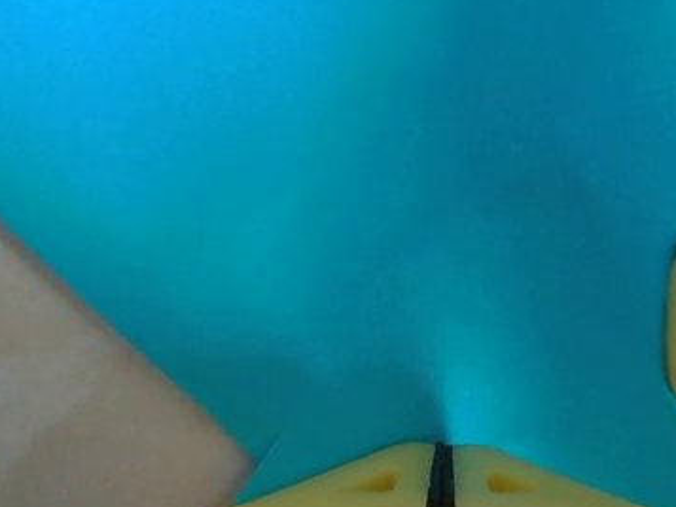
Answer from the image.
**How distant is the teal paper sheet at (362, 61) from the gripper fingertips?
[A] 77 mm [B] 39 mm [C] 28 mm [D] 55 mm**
[D]

